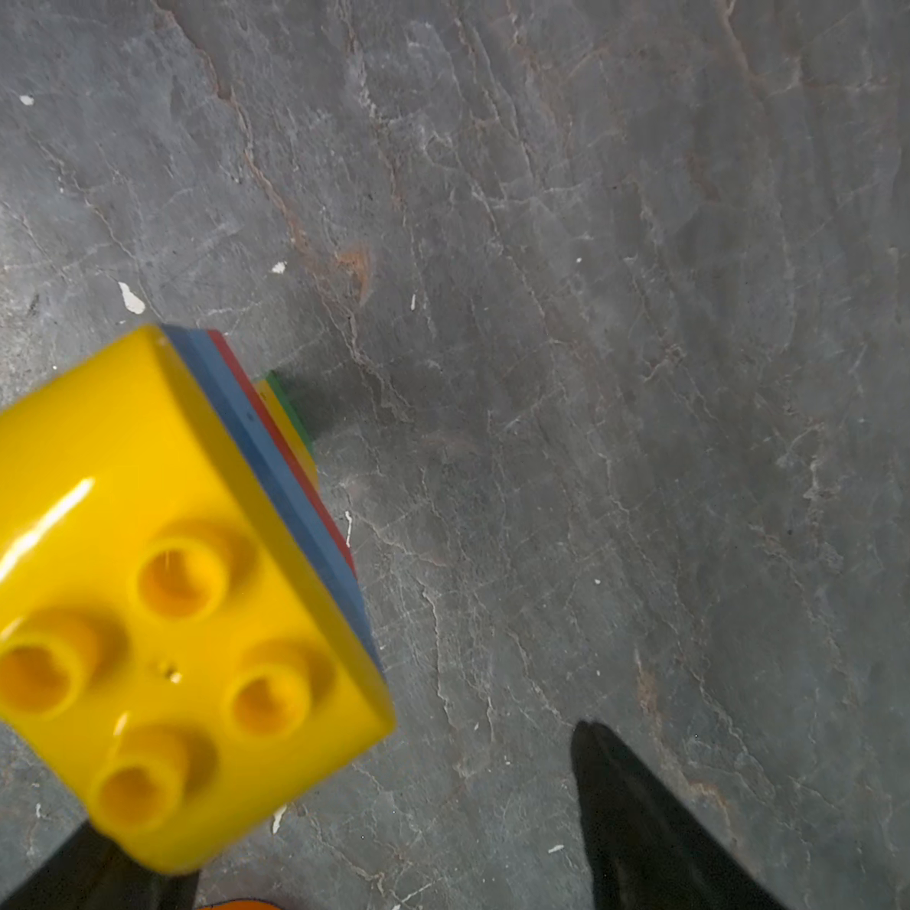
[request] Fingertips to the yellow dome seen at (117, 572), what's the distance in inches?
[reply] about 2.5 in
